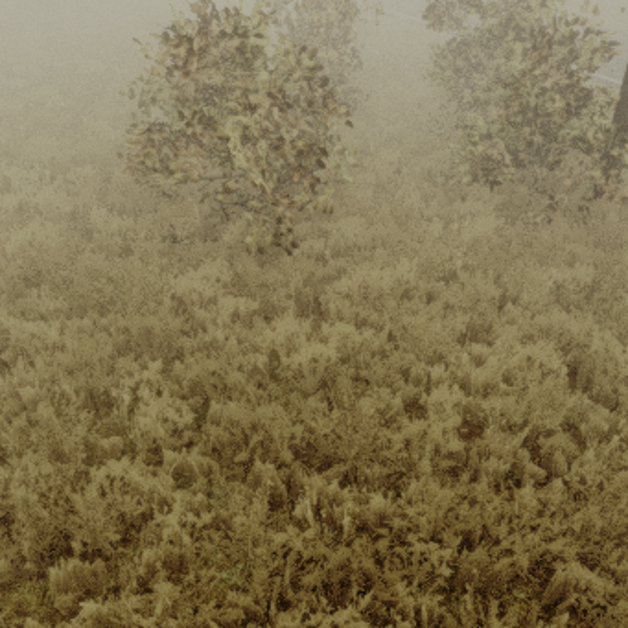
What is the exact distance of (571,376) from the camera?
629 cm

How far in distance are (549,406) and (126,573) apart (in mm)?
3953

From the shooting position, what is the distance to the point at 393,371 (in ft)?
17.7

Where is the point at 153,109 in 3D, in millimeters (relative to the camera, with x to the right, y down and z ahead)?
(-3315, -4128, 12626)

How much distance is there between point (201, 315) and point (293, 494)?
8.09 ft

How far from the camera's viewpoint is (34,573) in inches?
157

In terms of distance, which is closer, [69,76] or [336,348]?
[336,348]

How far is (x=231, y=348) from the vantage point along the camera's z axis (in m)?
5.84

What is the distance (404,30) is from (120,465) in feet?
65.5

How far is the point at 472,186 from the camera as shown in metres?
8.85

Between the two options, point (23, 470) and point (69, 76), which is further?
point (69, 76)

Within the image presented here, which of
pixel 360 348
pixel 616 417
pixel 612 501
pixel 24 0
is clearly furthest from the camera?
pixel 24 0

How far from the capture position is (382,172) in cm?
966

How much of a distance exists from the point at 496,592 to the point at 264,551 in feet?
5.64

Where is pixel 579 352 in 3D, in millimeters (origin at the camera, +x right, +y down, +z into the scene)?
(2848, 452, 6395)

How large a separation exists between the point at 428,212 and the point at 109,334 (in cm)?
479

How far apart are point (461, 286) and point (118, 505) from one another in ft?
15.2

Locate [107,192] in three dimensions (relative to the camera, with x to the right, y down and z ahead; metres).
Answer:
(-3.11, -1.77, 9.06)

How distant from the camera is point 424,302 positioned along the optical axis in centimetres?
702

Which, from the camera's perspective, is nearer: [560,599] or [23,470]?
[560,599]

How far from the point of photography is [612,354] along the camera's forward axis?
575 cm

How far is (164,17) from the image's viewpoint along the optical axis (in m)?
19.7

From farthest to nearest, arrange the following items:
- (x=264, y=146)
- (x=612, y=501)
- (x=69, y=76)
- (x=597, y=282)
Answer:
(x=69, y=76) > (x=597, y=282) > (x=264, y=146) > (x=612, y=501)
